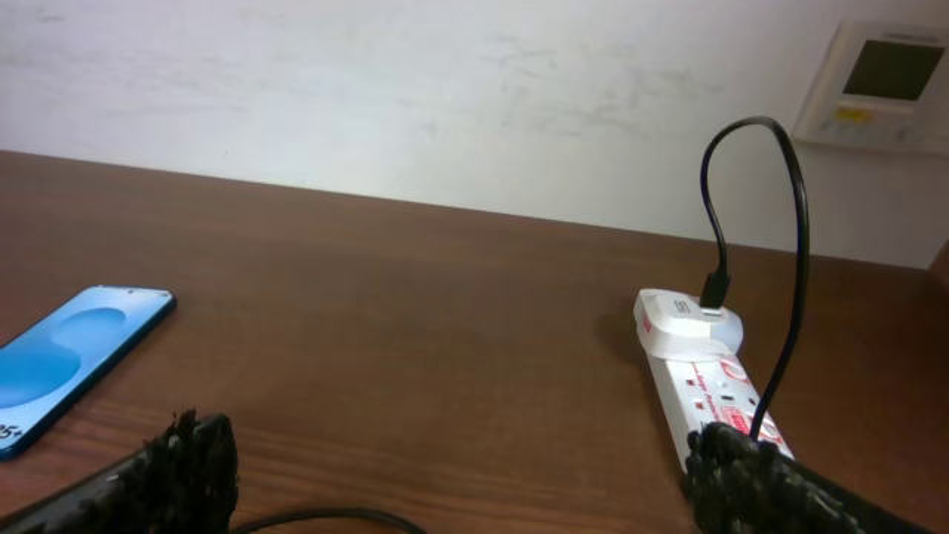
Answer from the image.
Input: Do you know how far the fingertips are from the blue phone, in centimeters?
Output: 35.6
